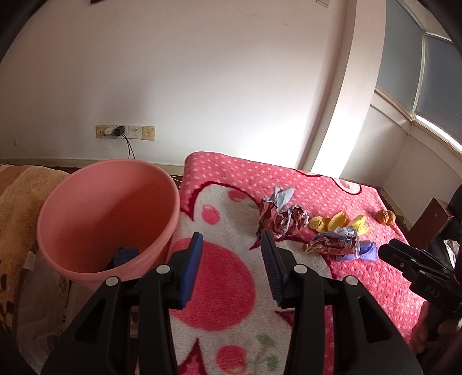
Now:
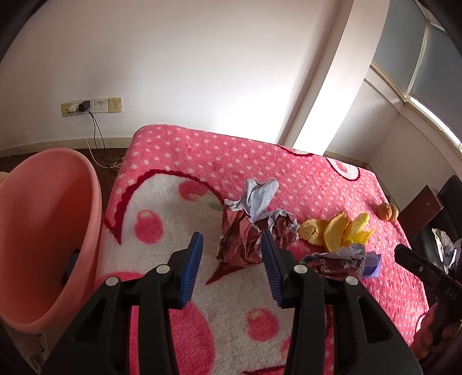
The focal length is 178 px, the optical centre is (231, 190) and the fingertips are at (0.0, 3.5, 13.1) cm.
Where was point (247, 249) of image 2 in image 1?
[276, 225]
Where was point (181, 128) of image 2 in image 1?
[224, 155]
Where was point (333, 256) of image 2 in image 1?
[333, 235]
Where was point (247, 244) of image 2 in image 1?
[275, 222]
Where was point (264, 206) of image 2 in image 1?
[285, 203]
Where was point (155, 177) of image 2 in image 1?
[212, 186]
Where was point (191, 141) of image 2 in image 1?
[232, 165]
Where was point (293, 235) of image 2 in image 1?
[304, 219]
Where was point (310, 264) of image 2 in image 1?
[316, 240]
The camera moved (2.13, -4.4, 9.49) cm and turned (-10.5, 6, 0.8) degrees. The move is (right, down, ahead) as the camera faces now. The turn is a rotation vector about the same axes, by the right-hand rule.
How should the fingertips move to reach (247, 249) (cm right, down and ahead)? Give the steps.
Same point in image 1: (276, 225)
Lens distortion: small
Without the rotation = (276, 225) rotated by (10.5, -6, -0.8) degrees = (256, 191)
Parallax in y = 191 - 249 = -58 px
Pixels from centre = 191 - 190 = 1 px
Depth = (focal length × move down - pixels from centre × move ahead) / parallax = (178 × (-4.4) - 1 × 9.49) / (-58) = (-783.2 - 9.49) / (-58) = -792.69 / (-58) = 13.7 cm
Right of the camera ≈ 1.3 cm
Down from the camera ≈ 4.7 cm
Offset = (right, down, depth) - fingertips = (1.3, 4.7, 13.7) - (0.0, 3.5, 13.1) = (1.3, 1.2, 0.6) cm
Would the fingertips close on that exact spot? maybe
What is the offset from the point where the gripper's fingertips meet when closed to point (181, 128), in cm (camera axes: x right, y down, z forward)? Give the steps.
Same point in image 1: (224, 155)
Lens distortion: too large to triangulate
Depth by eye ≈ 24.7 cm
Right of the camera ≈ -7.5 cm
Down from the camera ≈ -9.2 cm
Offset = (right, down, depth) - fingertips = (-7.5, -9.2, 24.7) - (0.0, 3.5, 13.1) = (-7.5, -12.7, 11.6) cm
Would the fingertips close on that exact spot? no
